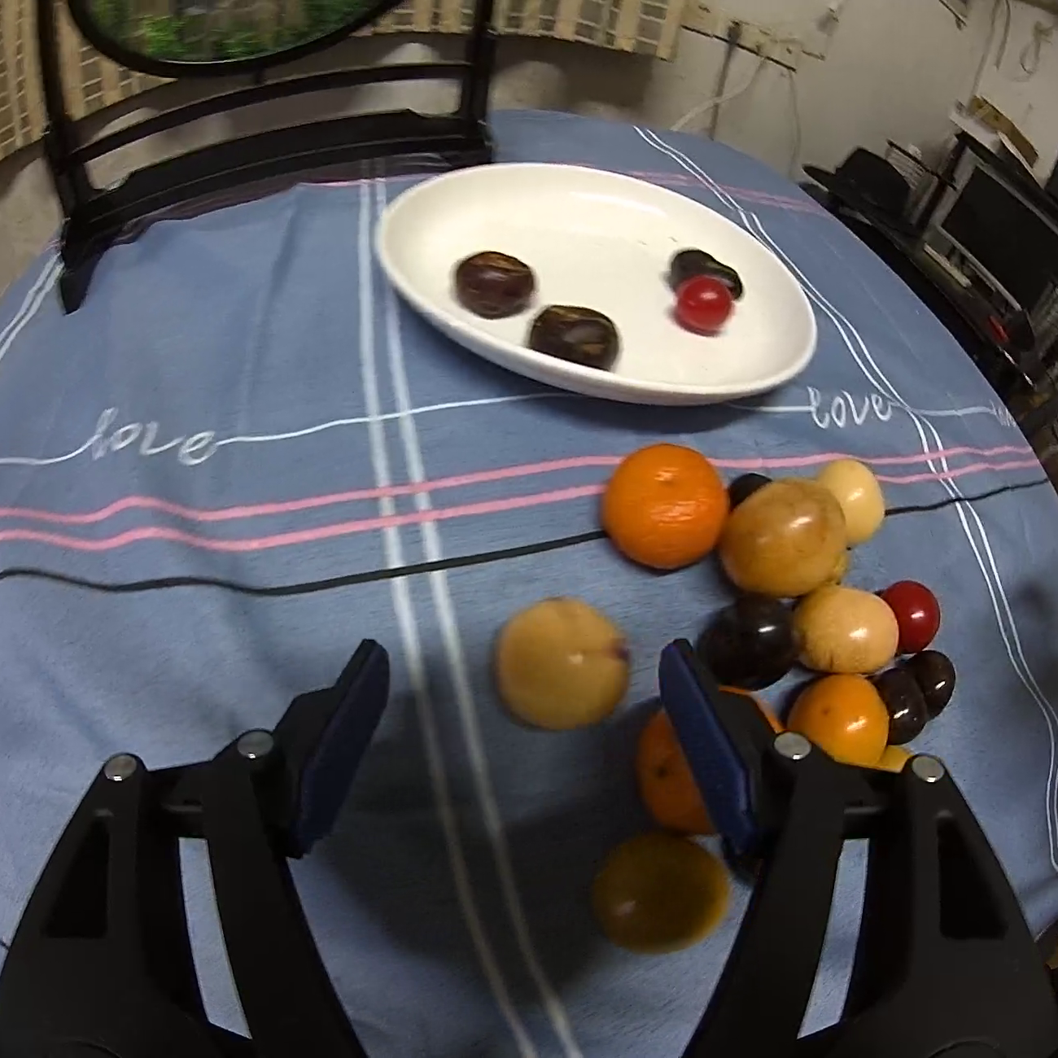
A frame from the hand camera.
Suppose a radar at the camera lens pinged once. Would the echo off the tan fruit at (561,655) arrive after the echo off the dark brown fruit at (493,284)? No
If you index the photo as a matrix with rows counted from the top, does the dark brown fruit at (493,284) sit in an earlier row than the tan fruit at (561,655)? Yes
